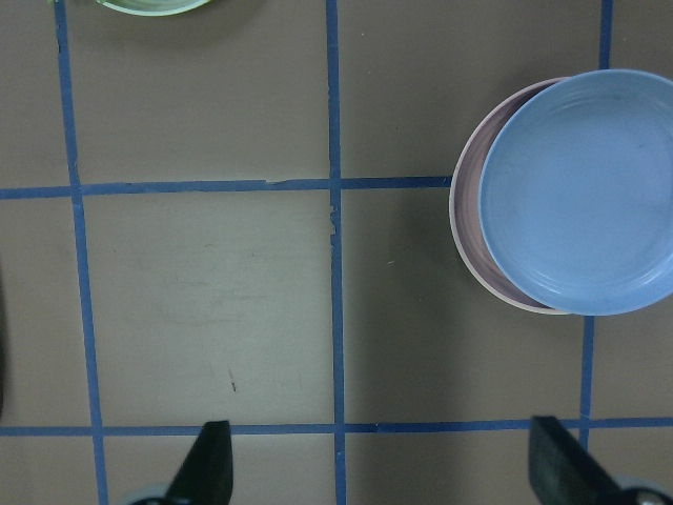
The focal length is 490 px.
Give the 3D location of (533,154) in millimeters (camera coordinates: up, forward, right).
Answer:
(87, 434, 172)

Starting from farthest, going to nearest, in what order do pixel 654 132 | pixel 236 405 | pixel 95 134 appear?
pixel 236 405 > pixel 95 134 > pixel 654 132

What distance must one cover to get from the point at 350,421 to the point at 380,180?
23.6 centimetres

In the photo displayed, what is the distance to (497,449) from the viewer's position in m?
0.48

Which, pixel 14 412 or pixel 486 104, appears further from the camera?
pixel 14 412

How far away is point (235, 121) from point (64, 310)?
0.809ft

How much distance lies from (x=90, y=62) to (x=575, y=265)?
478 mm

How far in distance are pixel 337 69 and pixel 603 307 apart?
316mm

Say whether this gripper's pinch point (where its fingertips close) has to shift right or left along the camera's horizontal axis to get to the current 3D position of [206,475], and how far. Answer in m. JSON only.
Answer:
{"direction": "left", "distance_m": 0.045}

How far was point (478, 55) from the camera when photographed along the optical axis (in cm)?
43.4

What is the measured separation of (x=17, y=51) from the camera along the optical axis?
0.44 m

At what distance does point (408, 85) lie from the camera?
438 mm

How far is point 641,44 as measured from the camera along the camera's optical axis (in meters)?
0.43

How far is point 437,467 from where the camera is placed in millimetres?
485

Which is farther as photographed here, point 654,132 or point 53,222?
point 53,222

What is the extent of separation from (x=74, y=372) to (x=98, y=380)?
0.03 m

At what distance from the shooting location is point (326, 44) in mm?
434

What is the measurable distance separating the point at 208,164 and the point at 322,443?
0.29 m

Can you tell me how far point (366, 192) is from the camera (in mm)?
451

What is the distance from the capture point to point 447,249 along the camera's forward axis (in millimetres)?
459

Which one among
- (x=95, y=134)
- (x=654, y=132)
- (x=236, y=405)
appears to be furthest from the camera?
(x=236, y=405)

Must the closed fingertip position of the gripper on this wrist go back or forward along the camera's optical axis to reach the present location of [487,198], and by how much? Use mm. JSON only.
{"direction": "forward", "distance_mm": 266}

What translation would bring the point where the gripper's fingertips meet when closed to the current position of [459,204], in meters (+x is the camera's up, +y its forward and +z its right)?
(0.100, 0.265, 0.091)

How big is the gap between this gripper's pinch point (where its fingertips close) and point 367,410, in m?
0.33

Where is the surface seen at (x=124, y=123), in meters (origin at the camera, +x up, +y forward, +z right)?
(0.117, 0.445, -0.198)

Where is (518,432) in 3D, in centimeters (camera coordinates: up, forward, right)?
(-17.9, 48.1, 17.6)
